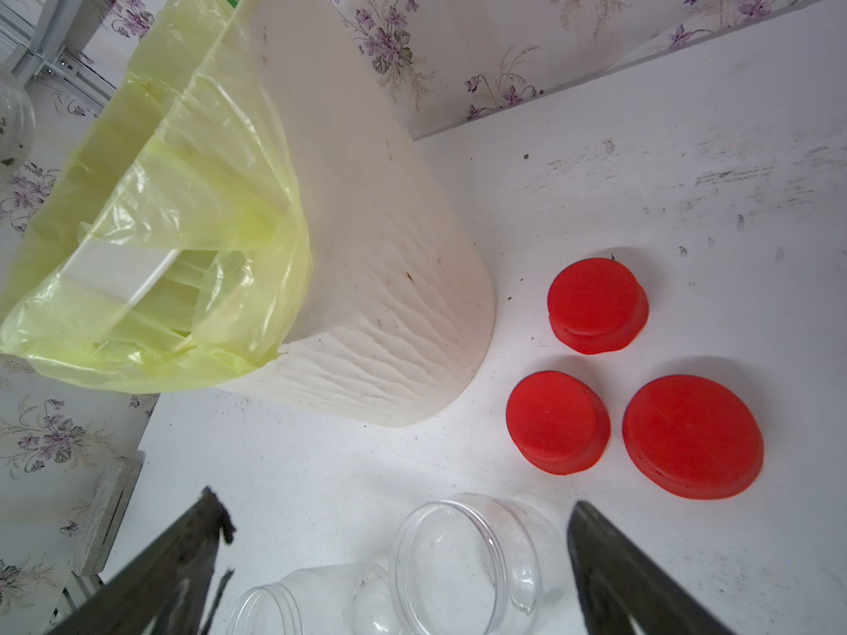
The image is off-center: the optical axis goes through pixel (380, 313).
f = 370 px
<question>how far away is the jar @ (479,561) from the gripper's fingertips in x, y and z? use m and camera axes x right, y up, z backward, measuring from the fingertips.</question>
<answer>(0.043, -0.062, -0.083)</answer>
